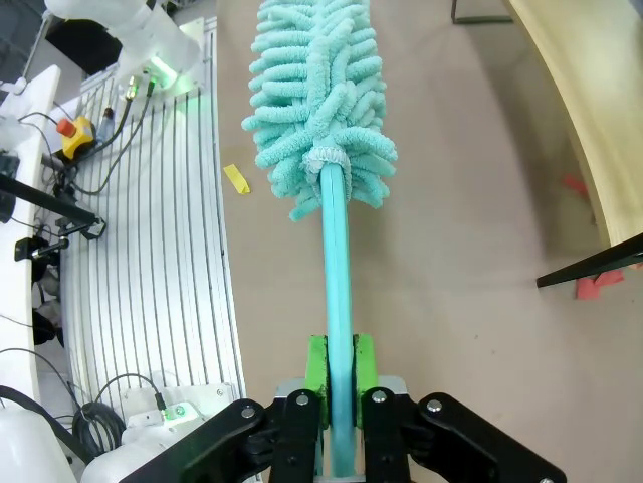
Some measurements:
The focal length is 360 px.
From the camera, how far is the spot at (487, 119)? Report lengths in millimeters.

414 mm.

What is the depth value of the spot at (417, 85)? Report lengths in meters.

0.44 m.

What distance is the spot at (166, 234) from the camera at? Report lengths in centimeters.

63 cm.

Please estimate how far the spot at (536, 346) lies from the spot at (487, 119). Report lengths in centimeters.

29 cm.

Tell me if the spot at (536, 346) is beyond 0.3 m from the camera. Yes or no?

Yes.

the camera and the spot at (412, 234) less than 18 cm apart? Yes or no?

No.

